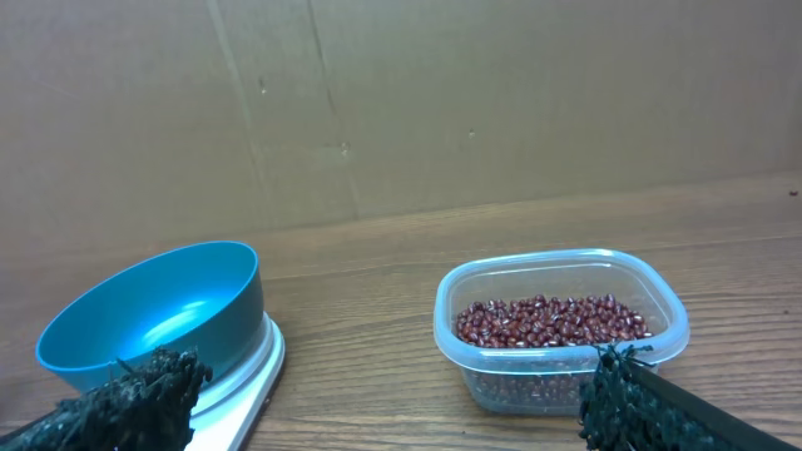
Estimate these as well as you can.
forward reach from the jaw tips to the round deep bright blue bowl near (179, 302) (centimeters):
26.6
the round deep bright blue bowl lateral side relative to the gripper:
left
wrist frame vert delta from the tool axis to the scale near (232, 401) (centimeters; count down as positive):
+18.9
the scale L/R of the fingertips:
left
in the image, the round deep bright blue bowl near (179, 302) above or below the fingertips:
above
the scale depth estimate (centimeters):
31.8
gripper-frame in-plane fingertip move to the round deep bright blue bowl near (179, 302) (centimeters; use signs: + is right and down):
-22.2, +17.1
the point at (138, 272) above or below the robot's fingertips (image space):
above
